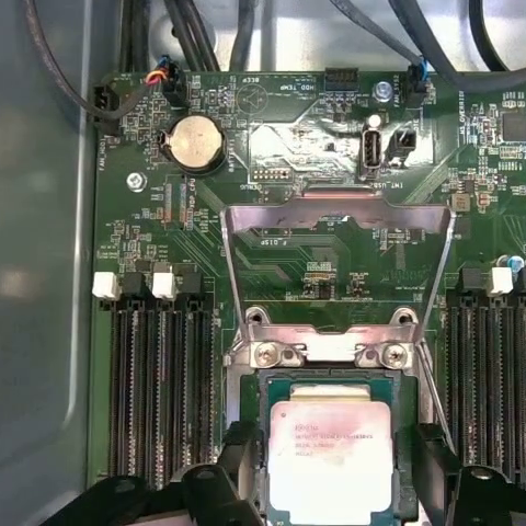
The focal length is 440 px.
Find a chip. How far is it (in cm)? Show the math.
Pixel: (515, 121)
Edge pixels: (517, 112), (517, 141)
Apparent size = 141 - 112 = 29 px
True size ≈ 1.1 cm
Distance from the camera = focal length · true size / apparent size = 440 · 1.1 / 29 = 16.7 cm
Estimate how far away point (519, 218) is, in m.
0.164
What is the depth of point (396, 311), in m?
0.162
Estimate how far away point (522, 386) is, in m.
0.157
